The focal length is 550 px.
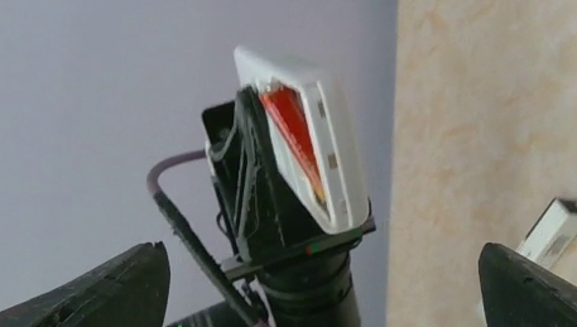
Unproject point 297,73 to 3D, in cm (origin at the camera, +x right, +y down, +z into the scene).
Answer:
(0.3, -2.7, 16.9)

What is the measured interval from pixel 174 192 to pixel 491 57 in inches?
17.39

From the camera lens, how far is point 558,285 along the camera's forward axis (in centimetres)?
10.3

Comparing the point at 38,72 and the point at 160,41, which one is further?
the point at 160,41

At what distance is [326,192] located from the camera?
0.17 m

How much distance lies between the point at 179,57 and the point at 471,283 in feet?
1.60

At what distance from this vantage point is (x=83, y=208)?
2.328 ft

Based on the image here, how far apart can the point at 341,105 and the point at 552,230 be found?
388mm

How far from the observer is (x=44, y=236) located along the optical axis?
691 millimetres

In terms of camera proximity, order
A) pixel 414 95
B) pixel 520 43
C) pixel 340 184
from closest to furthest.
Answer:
pixel 340 184, pixel 520 43, pixel 414 95

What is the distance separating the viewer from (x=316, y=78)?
0.530ft

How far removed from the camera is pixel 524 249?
498mm

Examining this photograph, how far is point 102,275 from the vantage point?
4.53 inches

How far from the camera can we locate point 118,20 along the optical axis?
2.480 ft

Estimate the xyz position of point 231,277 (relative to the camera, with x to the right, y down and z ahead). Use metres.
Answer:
(-0.027, 0.056, 0.272)

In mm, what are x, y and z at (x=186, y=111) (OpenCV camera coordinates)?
(-139, -71, 772)

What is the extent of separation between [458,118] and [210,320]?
44.4 centimetres

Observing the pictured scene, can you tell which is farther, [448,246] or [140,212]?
[140,212]

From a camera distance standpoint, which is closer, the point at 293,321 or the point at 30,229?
the point at 293,321

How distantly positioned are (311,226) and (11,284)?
540mm

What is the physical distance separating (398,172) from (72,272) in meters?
0.45

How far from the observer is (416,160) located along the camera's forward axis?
745mm

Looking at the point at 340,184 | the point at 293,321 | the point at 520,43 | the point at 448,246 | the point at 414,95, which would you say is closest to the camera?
the point at 340,184
